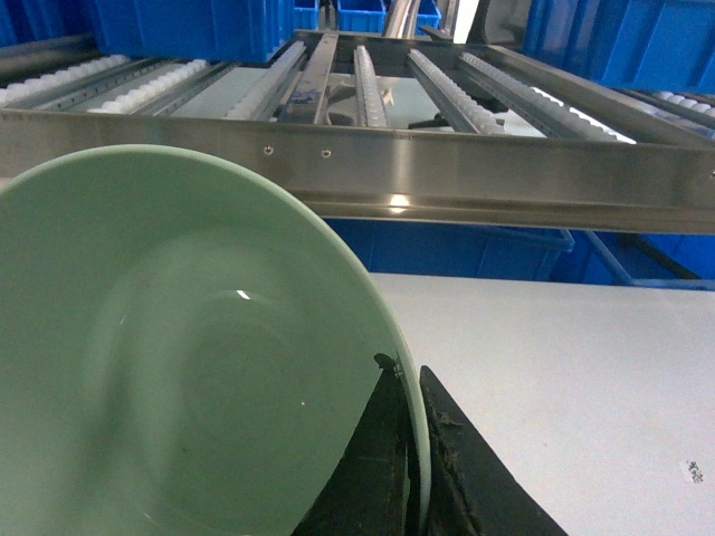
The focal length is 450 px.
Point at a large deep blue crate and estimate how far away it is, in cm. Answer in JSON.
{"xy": [235, 30], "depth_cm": 82.5}
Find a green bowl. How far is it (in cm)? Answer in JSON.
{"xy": [194, 329], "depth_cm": 12.7}
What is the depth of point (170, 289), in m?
0.12
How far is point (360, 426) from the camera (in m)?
0.07
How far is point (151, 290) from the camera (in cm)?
12.5
